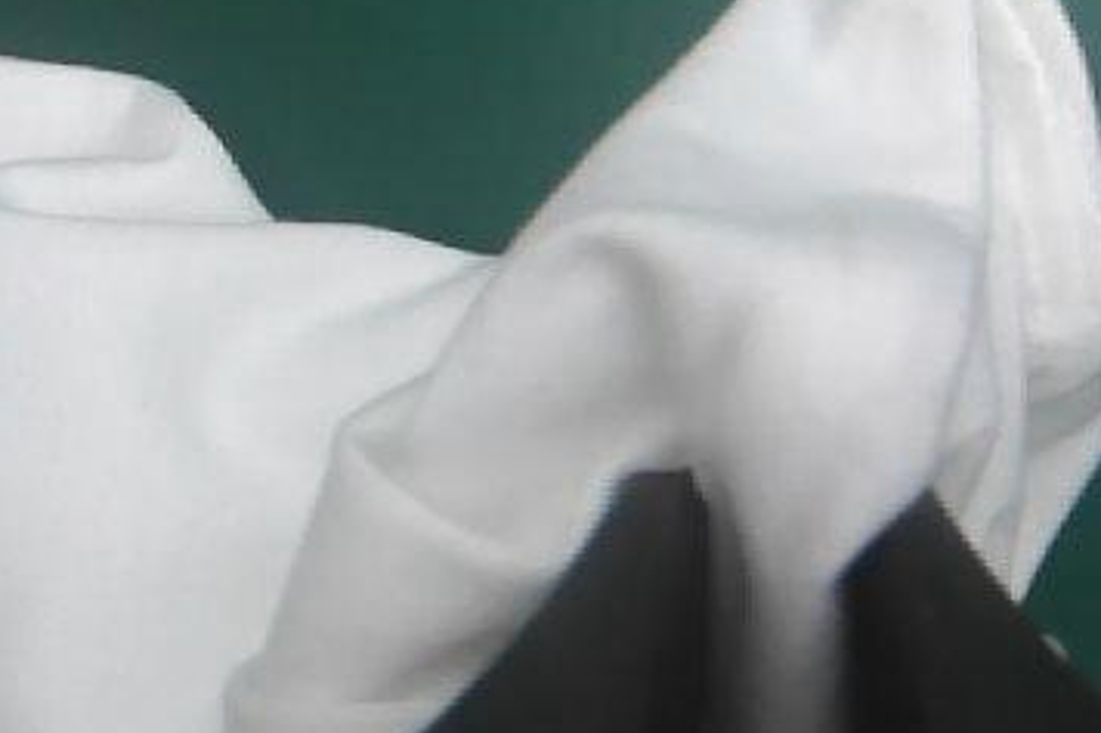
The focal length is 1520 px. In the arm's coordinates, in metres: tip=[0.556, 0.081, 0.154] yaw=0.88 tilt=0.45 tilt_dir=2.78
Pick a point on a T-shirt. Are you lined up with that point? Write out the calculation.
T-shirt: pixel (793, 289)
Going straight down, the gripper lands at: (775, 583)
Gap right in the image ≈ 0.003 m
Gap up in the image ≈ 0.023 m
Image right, in the arm's axes = (cos(yaw), sin(yaw)) = (cos(0.88), sin(0.88)) = (0.637, 0.771)
Image up, in the arm's axes = (-sin(yaw), cos(yaw)) = (-0.771, 0.637)
Move = gap right * image right + gap up * image up = 0.003 * (0.637, 0.771) + 0.023 * (-0.771, 0.637) = (-0.016, 0.017) m
Goal = tip + move = (0.556, 0.081) + (-0.016, 0.017) = (0.540, 0.098) m
Length of the move = sqrt((-0.016)^2 + 0.017^2) = 0.023 m
Lined up (within 0.02 m)? 0.023 >= 0.02, so no
